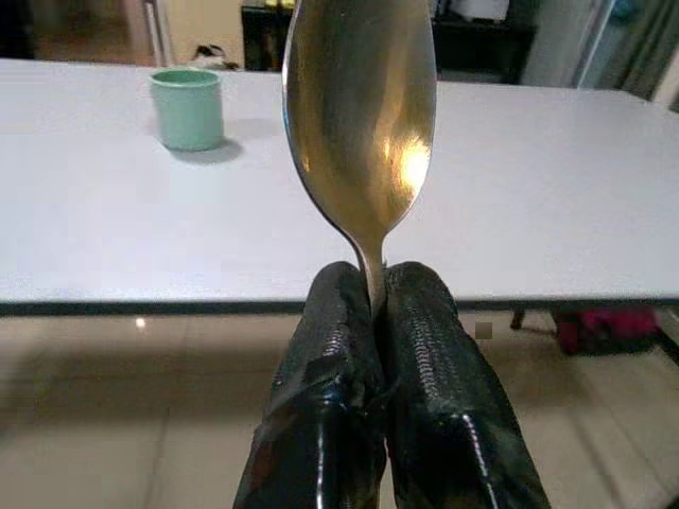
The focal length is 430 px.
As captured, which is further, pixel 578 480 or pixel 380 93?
pixel 578 480

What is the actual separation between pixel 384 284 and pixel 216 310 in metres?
0.221

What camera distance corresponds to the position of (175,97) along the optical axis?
1.529 ft

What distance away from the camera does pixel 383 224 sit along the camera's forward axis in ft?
0.349

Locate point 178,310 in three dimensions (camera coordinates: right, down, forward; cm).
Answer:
(-10.7, 4.1, 28.6)

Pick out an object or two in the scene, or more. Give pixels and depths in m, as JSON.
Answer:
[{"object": "metal spoon", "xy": [360, 116], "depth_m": 0.105}]

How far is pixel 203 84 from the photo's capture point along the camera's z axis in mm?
484

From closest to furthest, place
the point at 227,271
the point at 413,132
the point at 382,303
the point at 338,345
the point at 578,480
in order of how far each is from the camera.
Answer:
the point at 338,345 < the point at 382,303 < the point at 413,132 < the point at 227,271 < the point at 578,480

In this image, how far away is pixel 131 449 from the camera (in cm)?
87.9

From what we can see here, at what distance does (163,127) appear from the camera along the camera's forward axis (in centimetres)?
48.4

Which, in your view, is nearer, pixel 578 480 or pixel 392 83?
pixel 392 83

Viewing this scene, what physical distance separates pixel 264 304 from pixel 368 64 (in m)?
0.211

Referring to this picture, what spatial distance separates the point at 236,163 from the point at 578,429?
0.968m

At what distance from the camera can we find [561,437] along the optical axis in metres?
0.960

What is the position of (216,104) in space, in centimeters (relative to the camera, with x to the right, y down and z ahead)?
(-14.6, -17.1, 51.3)

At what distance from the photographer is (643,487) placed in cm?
88.2

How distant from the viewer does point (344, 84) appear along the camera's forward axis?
102mm

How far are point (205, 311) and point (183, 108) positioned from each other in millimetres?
285
